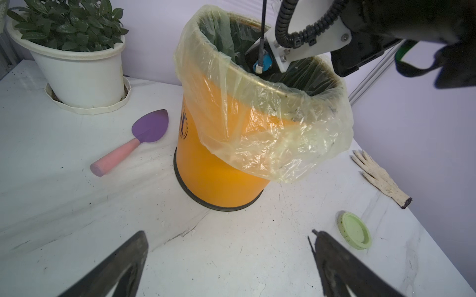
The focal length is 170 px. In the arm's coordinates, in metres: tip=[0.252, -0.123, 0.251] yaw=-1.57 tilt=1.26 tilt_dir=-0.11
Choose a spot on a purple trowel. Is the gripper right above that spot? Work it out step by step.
Purple trowel: at (149, 128)
Going straight down, the gripper lands at: (185, 291)
Gap right in the picture: about -0.142 m
Gap up in the picture: about 0.282 m
Picture right, in the arm's axes = (cos(yaw), sin(yaw)) = (cos(-1.57), sin(-1.57)) = (0.001, -1.000)
Picture up, in the arm's axes = (-sin(yaw), cos(yaw)) = (1.000, 0.001)
Move = gap right * picture right + gap up * picture up = -0.142 * (0.001, -1.000) + 0.282 * (1.000, 0.001) = (0.282, 0.142) m
New position = tip + move = (0.252, -0.123) + (0.282, 0.142) = (0.534, 0.019) m
Distance to move = sqrt(0.282^2 + 0.142^2) = 0.316 m
Lined up (within 0.02 m)? 0.316 >= 0.02, so no
